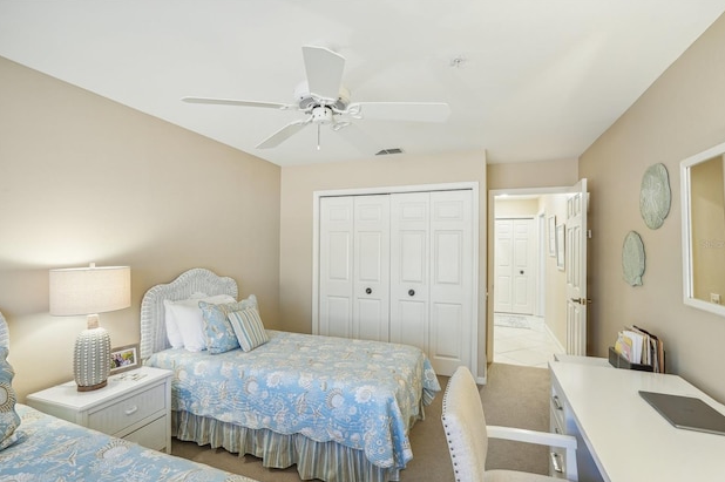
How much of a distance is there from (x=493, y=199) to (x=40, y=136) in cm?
411

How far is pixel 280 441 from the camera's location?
7.02 feet

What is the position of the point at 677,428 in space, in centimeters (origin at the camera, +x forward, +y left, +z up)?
(117, -114, -68)

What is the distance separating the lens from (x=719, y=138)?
4.75 ft

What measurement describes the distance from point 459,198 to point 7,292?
3605 mm

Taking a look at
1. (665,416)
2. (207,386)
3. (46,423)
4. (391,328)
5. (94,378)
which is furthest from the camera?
(391,328)

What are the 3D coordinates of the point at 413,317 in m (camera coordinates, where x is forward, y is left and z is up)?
(3.78, -0.59, -0.88)

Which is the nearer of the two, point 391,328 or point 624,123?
point 624,123

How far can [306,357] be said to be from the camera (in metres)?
2.44

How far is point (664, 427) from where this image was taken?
118cm

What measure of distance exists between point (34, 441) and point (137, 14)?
1.93 m

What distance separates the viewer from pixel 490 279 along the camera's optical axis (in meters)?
3.97

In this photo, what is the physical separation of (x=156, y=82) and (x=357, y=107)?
1397 mm

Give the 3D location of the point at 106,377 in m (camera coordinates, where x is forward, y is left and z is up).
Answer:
(2.00, 1.54, -0.82)

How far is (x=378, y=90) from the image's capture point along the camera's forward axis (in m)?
2.15

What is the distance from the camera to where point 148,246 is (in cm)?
268

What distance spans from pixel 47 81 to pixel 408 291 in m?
3.42

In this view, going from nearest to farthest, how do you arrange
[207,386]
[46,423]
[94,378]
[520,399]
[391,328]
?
[46,423], [94,378], [207,386], [520,399], [391,328]

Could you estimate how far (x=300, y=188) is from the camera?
4316 millimetres

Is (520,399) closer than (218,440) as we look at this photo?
No

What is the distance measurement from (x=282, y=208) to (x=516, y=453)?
3580 mm

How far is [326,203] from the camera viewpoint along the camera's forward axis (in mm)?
4219
